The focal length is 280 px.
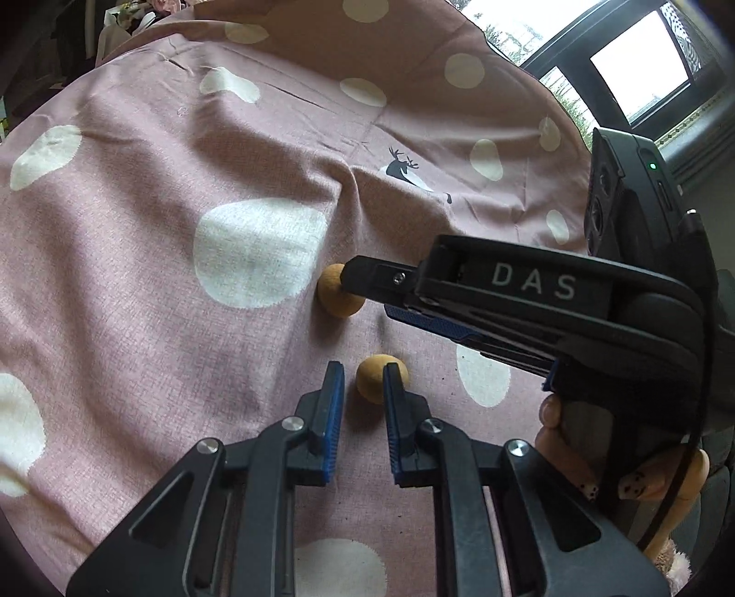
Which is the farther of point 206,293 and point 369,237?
point 369,237

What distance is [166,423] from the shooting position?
2.81 inches

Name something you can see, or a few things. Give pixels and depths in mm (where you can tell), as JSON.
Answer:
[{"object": "pink dotted cloth", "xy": [138, 276], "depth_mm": 95}, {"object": "window", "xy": [643, 55]}]

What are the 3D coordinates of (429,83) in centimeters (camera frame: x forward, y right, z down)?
(31.8, 9.1, -32.1)

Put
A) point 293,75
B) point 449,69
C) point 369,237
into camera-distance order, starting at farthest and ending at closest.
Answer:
1. point 449,69
2. point 293,75
3. point 369,237

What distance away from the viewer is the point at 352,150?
224 millimetres

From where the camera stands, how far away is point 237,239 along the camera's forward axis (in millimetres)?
116

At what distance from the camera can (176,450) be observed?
6.7 cm

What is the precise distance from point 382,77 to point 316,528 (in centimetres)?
47.3

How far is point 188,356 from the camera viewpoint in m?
0.090

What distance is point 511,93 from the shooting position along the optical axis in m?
0.328

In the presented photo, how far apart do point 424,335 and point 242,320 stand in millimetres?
118

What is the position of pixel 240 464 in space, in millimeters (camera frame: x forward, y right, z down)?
(65, -37, 47)

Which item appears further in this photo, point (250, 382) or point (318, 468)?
point (250, 382)

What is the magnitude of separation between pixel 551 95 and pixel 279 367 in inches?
23.79

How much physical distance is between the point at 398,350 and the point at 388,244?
7.2 cm

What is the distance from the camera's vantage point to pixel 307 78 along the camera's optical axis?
9.74 inches

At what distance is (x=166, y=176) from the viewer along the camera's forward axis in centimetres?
11.5
